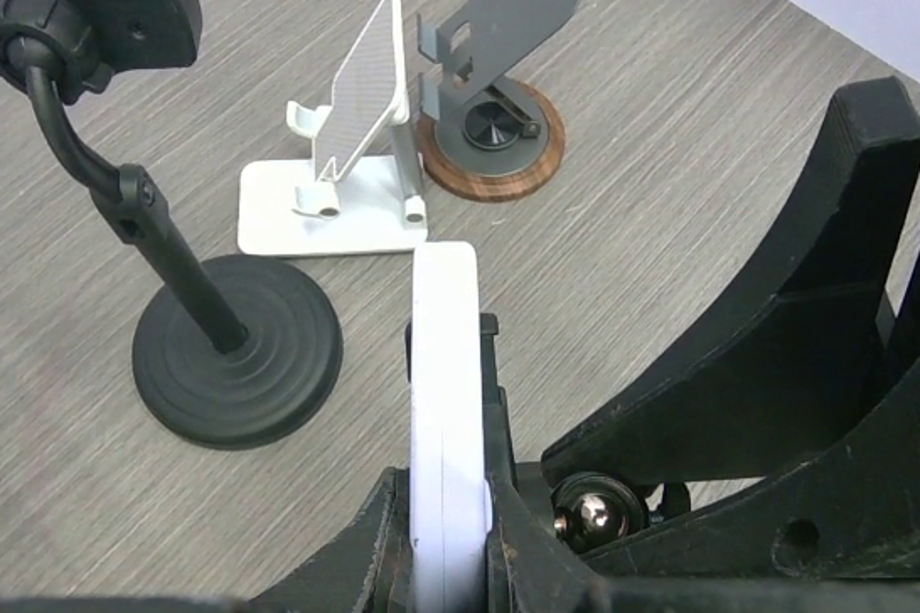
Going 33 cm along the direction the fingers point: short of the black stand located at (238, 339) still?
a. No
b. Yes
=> a. No
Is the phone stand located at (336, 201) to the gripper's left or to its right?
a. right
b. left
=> b. left
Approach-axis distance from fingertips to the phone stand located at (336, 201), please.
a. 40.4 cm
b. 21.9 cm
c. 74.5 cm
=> b. 21.9 cm
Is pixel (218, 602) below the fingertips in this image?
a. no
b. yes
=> b. yes
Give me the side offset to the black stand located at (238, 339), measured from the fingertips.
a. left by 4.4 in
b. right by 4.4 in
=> a. left by 4.4 in
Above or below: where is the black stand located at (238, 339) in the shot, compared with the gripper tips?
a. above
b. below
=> a. above
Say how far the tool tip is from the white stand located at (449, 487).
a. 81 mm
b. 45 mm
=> b. 45 mm
